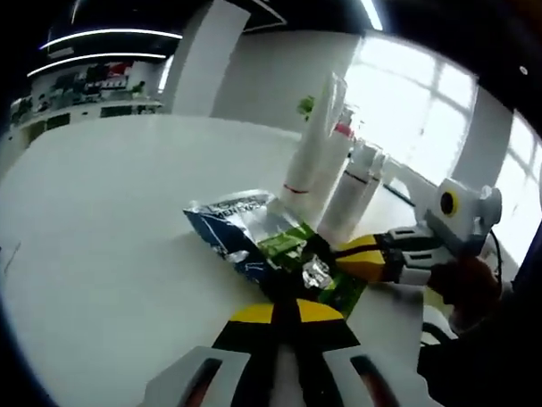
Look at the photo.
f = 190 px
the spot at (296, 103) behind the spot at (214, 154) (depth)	82.7 inches.
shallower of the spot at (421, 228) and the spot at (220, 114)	The spot at (421, 228).
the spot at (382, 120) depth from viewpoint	72.8 inches.
